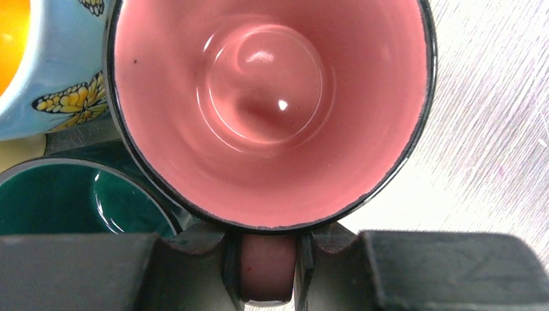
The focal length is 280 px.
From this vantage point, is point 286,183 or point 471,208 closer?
point 286,183

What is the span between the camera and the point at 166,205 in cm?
11.1

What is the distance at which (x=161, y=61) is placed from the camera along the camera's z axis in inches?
3.58

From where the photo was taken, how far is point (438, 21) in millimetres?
183

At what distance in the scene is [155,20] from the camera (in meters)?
0.083

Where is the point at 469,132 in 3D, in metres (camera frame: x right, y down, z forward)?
(0.142, -0.018, 0.201)

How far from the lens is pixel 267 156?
12.2 cm

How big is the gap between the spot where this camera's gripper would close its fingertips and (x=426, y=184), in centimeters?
13.0

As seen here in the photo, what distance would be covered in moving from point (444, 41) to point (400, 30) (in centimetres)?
13.9

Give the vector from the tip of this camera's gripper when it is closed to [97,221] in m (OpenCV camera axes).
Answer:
(-0.119, 0.026, 0.041)

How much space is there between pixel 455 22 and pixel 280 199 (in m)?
0.182

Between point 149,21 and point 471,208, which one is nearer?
point 149,21

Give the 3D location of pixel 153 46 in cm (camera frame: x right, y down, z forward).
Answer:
(-3.7, -3.4, 8.6)

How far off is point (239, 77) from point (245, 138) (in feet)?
0.090

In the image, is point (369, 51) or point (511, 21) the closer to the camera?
point (369, 51)

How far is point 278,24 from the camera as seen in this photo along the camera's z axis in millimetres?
121

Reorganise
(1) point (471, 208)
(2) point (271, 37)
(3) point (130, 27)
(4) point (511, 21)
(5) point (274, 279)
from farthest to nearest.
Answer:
1. (1) point (471, 208)
2. (4) point (511, 21)
3. (2) point (271, 37)
4. (5) point (274, 279)
5. (3) point (130, 27)

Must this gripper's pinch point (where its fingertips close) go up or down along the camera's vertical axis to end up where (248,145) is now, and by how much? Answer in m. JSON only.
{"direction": "up", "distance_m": 0.023}

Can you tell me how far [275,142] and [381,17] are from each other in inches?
2.66

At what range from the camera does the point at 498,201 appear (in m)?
0.214

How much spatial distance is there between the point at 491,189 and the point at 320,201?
7.75 inches

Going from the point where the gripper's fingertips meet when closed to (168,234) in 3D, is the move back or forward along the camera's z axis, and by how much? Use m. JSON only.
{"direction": "forward", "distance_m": 0.051}

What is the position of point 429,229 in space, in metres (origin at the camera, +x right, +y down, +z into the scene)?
(0.121, 0.056, 0.216)

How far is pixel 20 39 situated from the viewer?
162 mm

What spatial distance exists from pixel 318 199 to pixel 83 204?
16.7 centimetres

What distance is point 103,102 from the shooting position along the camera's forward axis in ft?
0.383

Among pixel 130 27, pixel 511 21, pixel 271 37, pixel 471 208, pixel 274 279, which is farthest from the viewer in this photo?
pixel 471 208
